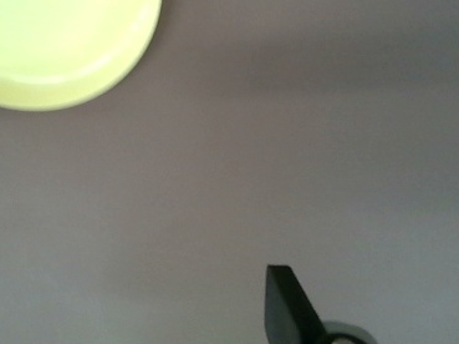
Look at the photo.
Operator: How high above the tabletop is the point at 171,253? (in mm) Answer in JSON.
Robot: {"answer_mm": 0}
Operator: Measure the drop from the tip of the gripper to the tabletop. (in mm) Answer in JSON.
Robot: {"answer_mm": 192}
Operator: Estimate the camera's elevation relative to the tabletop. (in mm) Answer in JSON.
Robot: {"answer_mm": 303}
